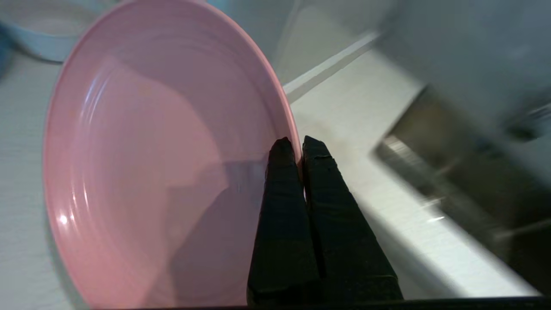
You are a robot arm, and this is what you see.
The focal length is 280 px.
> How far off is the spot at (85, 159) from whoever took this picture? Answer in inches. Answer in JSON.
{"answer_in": 8.4}
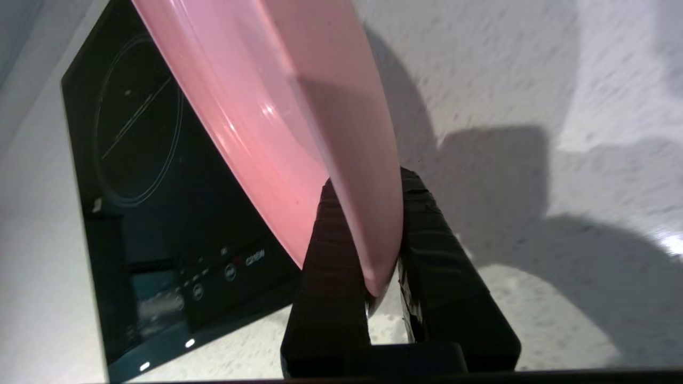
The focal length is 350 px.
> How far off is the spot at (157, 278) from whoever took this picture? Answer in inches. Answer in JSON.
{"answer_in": 13.6}
